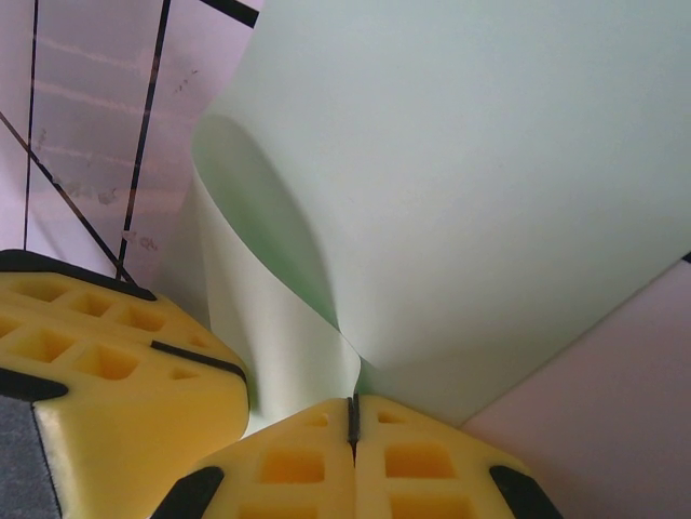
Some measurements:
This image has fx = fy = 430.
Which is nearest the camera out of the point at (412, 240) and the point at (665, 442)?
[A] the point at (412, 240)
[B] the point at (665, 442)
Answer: [B] the point at (665, 442)
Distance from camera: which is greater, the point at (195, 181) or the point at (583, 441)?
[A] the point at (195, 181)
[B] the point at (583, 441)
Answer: [A] the point at (195, 181)
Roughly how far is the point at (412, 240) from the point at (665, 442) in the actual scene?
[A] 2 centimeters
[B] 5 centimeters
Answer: [B] 5 centimeters
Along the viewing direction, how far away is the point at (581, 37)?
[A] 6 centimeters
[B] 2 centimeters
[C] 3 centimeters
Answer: [A] 6 centimeters
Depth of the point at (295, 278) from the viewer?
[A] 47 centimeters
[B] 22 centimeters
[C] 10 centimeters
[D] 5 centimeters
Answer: [C] 10 centimeters
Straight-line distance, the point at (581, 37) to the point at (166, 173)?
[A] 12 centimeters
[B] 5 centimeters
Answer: [A] 12 centimeters
